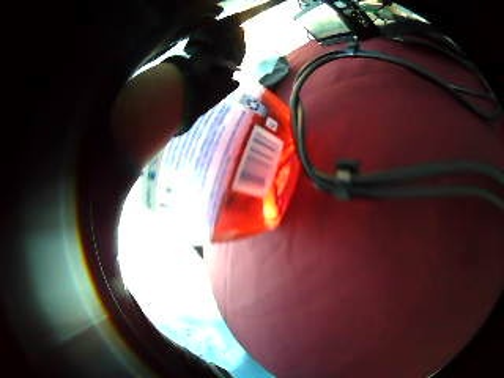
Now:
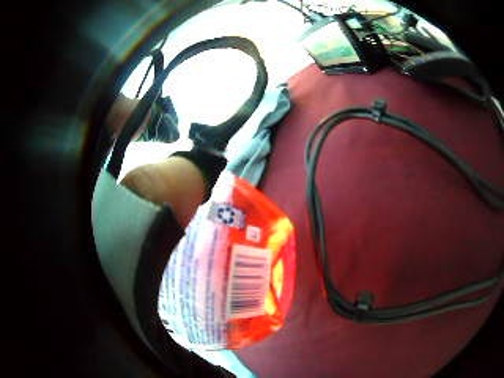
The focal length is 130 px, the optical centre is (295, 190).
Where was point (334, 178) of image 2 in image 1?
[323, 104]
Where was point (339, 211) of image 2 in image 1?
[328, 125]
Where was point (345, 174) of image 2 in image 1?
[333, 98]
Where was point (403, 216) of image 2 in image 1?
[392, 116]
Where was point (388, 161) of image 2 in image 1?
[370, 84]
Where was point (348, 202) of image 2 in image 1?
[336, 116]
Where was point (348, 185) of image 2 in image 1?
[336, 104]
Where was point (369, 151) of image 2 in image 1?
[353, 81]
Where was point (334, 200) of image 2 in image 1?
[323, 118]
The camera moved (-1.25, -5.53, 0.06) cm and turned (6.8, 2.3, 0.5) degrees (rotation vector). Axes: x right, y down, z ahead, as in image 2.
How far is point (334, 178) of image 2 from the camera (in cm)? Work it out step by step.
Same point in image 1: (323, 104)
Lens distortion: too large to triangulate
Depth ~ 10.5 cm
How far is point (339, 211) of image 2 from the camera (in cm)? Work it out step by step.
Same point in image 1: (328, 125)
Lens distortion: too large to triangulate
Depth ~ 9.4 cm
